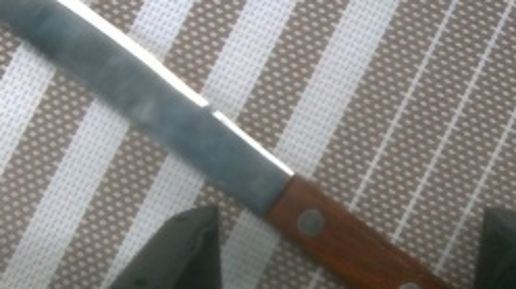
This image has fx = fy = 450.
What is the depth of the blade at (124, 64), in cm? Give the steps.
Actual size: about 1.6 cm
Edges: (101, 94), (139, 47)
Size in pixels = sqrt((139 - 101)^2 + (94 - 47)^2) = 60 px
Depth = focal length * actual size / size in pixels = 450 * 1.6 / 60 = 12.0 cm
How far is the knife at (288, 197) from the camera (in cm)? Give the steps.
Actual size: about 1.4 cm
Edges: (269, 224), (303, 179)
Size in pixels = sqrt((303 - 269)^2 + (224 - 179)^2) = 56 px
Depth = focal length * actual size / size in pixels = 450 * 1.4 / 56 = 11.2 cm
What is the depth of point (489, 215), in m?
0.093
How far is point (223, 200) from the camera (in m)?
0.119
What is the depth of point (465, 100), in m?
0.120
